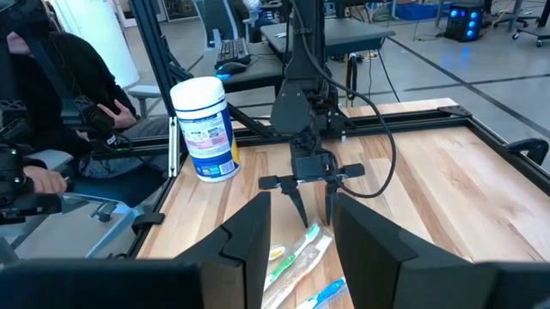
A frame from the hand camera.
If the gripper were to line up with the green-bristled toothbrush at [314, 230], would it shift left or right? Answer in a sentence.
For alignment with the green-bristled toothbrush at [314, 230], the direction of travel is right.
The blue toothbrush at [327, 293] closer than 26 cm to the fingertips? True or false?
false
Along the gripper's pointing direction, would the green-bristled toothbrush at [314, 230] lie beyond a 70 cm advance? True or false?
false
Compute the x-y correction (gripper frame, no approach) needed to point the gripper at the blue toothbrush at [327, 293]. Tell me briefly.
It's 6.2 cm to the right and 25.8 cm down.
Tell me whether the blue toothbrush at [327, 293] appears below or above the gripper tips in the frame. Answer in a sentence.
The blue toothbrush at [327, 293] appears below the gripper tips in the frame.
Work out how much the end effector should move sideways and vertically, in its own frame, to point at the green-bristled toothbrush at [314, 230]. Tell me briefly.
Go 5.6 cm to the right and 23.7 cm down.
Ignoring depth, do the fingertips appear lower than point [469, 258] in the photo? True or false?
False.
